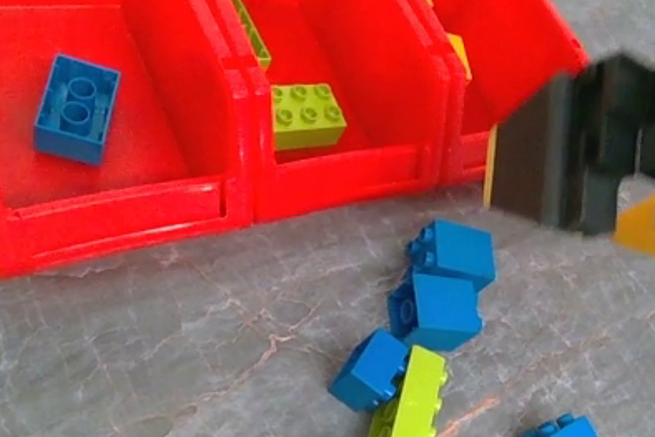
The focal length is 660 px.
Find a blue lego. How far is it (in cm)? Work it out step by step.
Pixel: (78, 105)
Edge pixels: (42, 101), (112, 120)
Size in the image = sqrt((112 - 42)**2 + (120 - 101)**2) = 73 px
Actual size ~ 3.4 cm
Depth = focal length * actual size / size in the image = 660 * 3.4 / 73 = 30.7 cm
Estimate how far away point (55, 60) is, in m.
0.32
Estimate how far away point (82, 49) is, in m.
0.36
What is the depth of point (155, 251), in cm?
33.2
